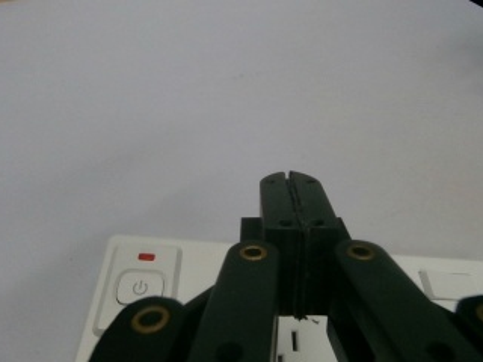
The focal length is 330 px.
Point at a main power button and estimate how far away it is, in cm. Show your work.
Location: (141, 282)
Endpoints: (118, 287), (163, 287)
Span in pixels = 163 − 118 = 45 px
Real span ≈ 1.8 cm
Distance = focal length × real span ÷ span in pixels = 330 × 1.8 ÷ 45 = 13.2 cm
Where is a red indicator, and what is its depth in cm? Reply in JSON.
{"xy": [145, 257], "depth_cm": 14.1}
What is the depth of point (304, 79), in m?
0.29
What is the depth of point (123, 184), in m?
0.19
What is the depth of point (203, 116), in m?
0.24
